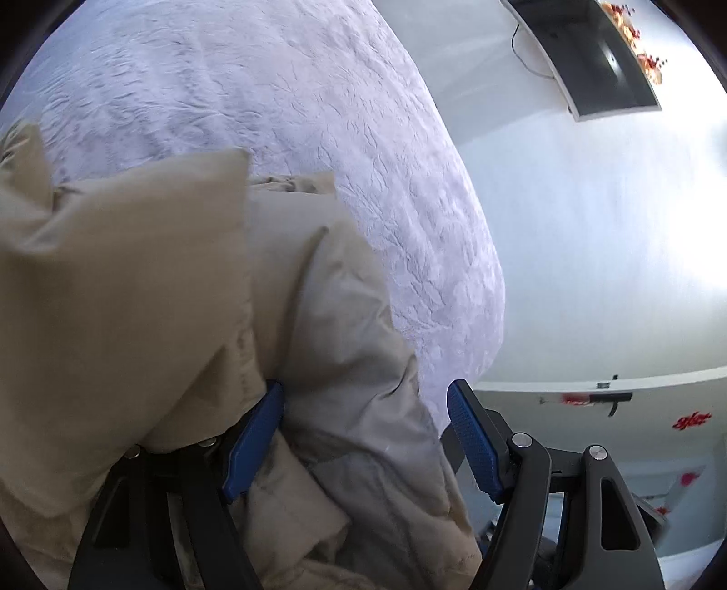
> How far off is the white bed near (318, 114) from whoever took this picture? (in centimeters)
Maybe 26.4 cm.
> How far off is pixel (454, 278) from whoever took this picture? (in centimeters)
Maybe 43.7 cm.
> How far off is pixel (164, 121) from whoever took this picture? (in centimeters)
Maybe 14.6 cm.
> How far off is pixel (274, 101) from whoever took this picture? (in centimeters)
Maybe 22.4 cm.
